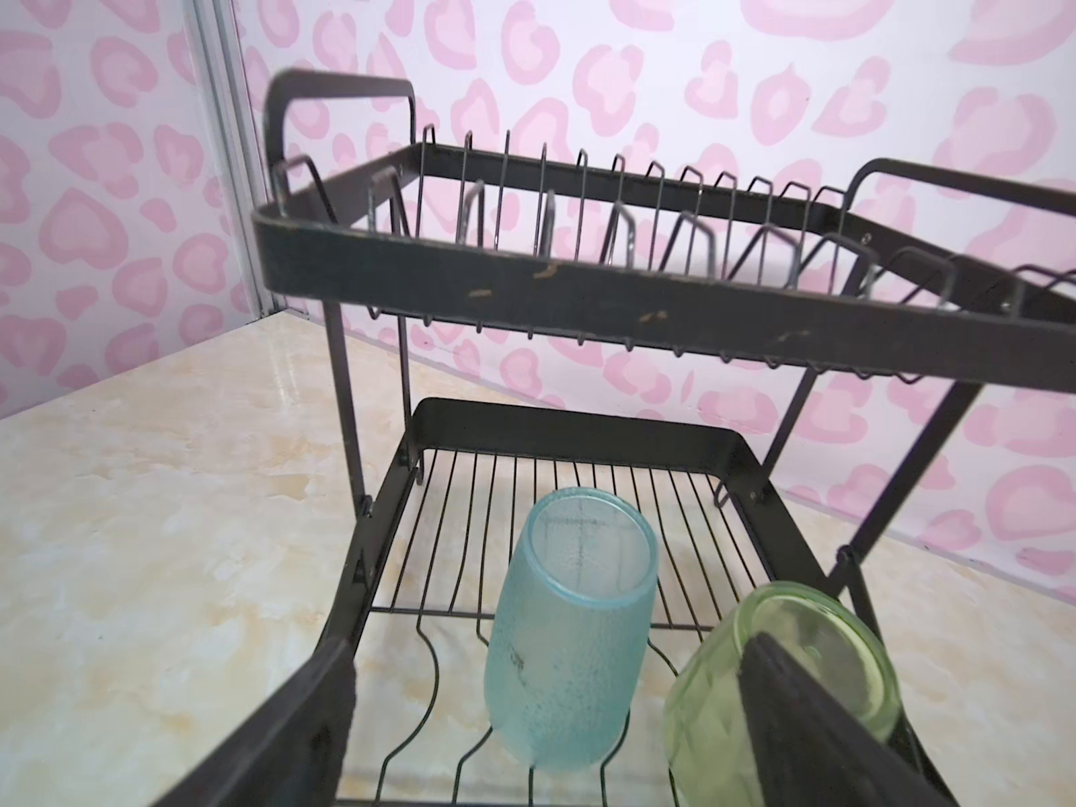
From the dish rack at pixel (706, 301), how far is the yellow-green cup at pixel (706, 699), in cm? It comes to 17.8 cm.
In this image, is the teal cup at pixel (569, 629) narrower than 10 cm? Yes.
Determine the length of the teal cup at pixel (569, 629). (in cm) Estimated 13.0 cm.
